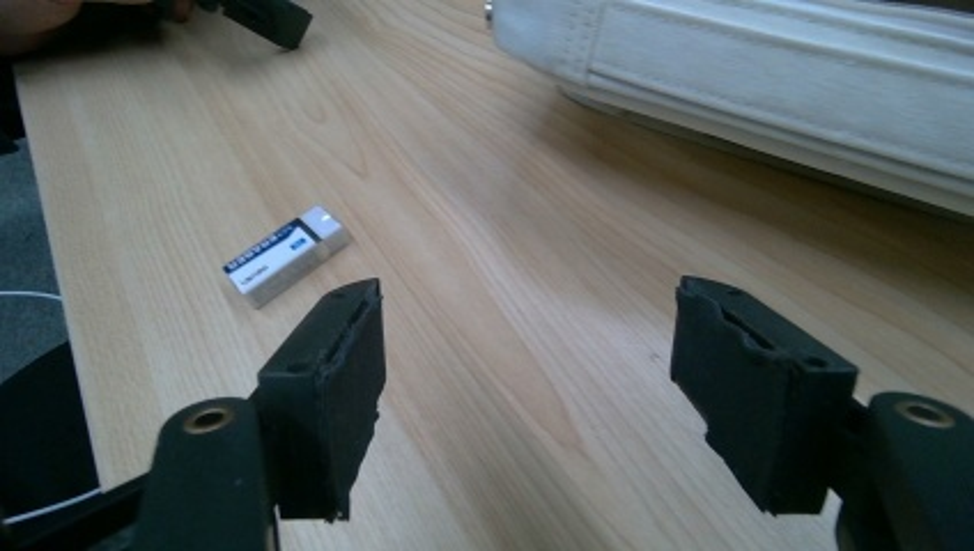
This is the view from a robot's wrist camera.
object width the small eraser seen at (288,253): 2.0 centimetres
